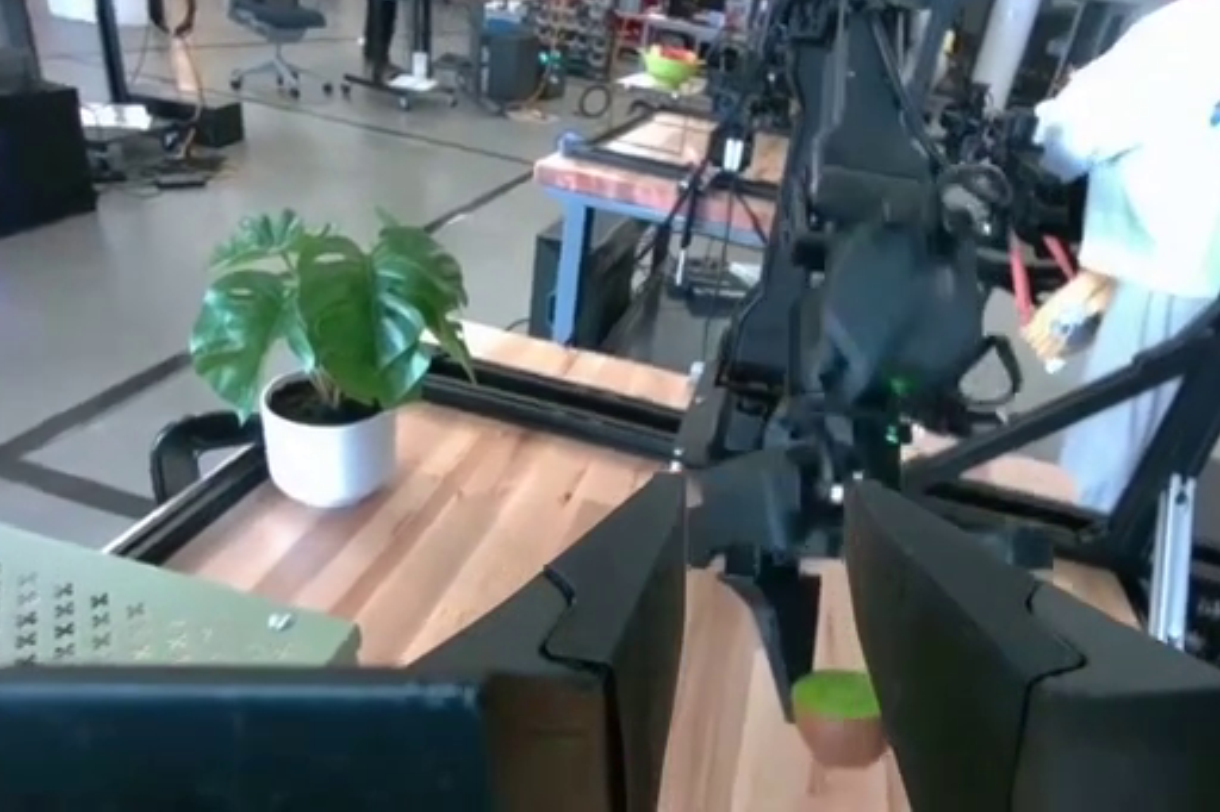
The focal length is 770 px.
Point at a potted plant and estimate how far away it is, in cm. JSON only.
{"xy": [318, 296], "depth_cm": 47.5}
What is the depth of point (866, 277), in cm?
30.5
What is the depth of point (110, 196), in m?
3.358
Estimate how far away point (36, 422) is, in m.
1.968
